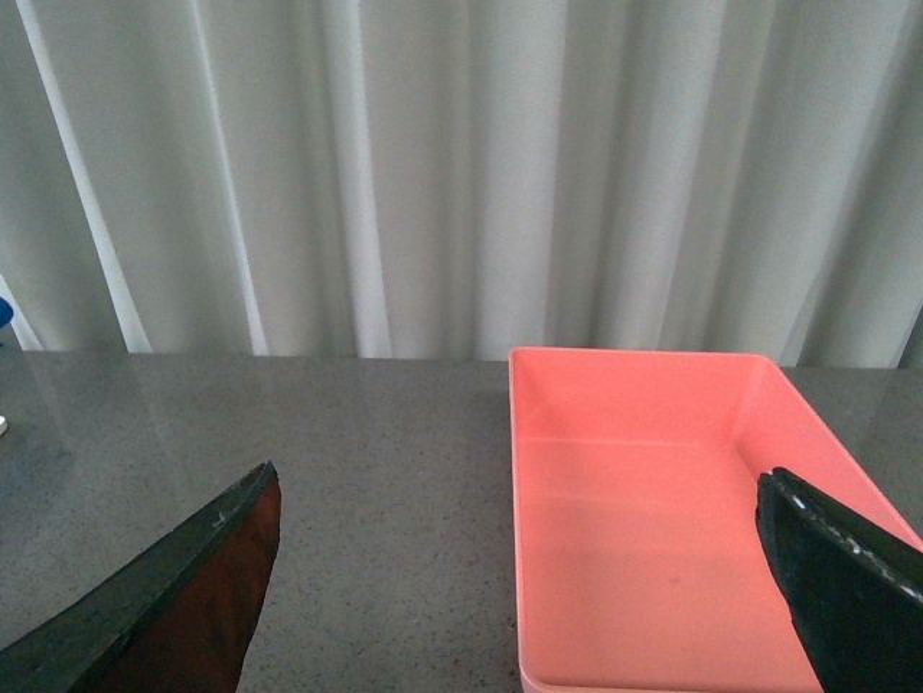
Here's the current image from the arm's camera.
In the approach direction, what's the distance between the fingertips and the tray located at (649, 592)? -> I'd say 20.7 centimetres.
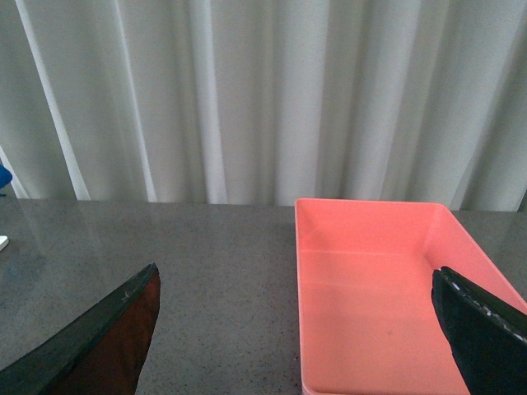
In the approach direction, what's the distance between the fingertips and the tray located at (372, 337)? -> I'd say 20.5 centimetres.
